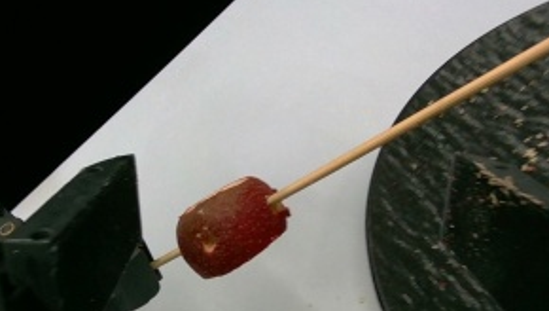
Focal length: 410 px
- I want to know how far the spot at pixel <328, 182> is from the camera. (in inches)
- That's 8.8 inches.
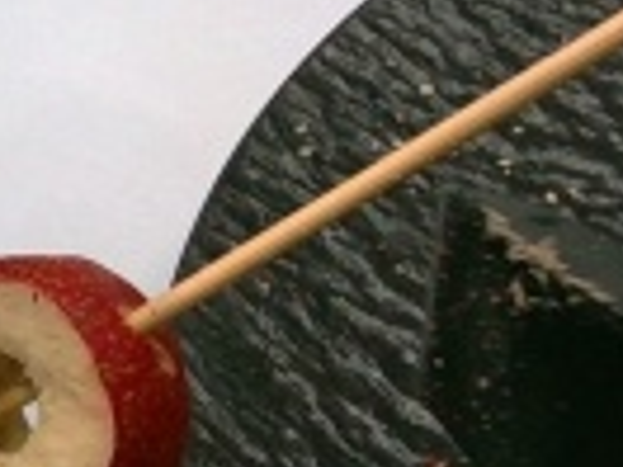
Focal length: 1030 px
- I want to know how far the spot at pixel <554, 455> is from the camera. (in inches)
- That's 3.5 inches.
